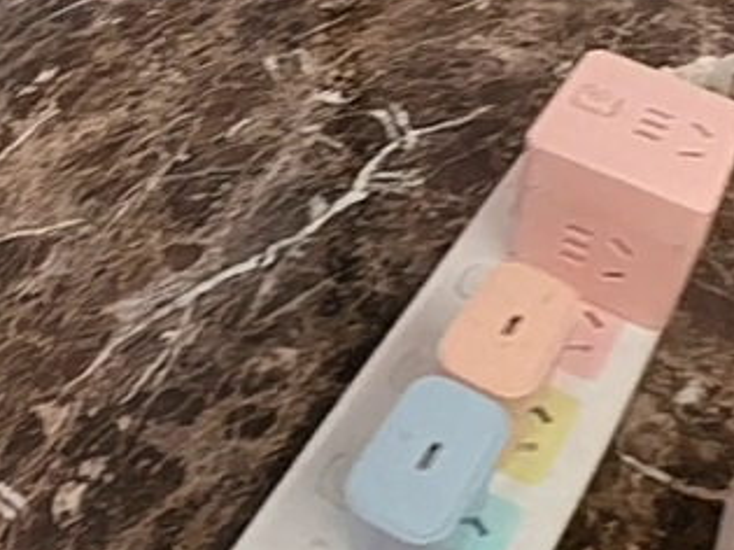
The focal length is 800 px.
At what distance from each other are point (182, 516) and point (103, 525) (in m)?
0.028

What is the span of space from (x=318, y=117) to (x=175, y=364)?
0.472 feet

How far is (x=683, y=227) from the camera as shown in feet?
0.709

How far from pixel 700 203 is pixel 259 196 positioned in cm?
19.2

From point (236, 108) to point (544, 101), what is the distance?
0.149m

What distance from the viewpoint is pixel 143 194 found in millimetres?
347

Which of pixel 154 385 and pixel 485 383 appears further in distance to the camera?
pixel 154 385

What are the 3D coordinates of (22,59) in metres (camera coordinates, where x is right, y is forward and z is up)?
(-0.200, 0.427, 0.128)

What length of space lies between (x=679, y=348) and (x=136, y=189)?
240mm

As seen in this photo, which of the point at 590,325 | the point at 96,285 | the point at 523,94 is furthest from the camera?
the point at 523,94

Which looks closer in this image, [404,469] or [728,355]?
[404,469]

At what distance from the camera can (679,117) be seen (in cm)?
23.5

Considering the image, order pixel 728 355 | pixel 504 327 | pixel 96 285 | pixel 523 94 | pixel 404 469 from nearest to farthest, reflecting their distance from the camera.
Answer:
1. pixel 404 469
2. pixel 504 327
3. pixel 728 355
4. pixel 96 285
5. pixel 523 94

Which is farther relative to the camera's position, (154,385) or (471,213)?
(471,213)

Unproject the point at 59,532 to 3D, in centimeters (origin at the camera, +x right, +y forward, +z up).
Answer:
(-10.6, 24.8, -8.4)

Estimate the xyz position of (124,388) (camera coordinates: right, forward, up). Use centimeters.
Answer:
(-8.9, 28.3, -4.0)

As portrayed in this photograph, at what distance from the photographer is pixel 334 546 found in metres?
0.212

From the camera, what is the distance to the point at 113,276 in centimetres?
31.8

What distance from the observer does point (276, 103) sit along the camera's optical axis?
1.258 feet

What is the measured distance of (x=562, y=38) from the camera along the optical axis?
1.360 feet

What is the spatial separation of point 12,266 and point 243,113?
5.12 inches

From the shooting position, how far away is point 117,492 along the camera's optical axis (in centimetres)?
25.7

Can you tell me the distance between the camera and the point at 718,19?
43.3 centimetres
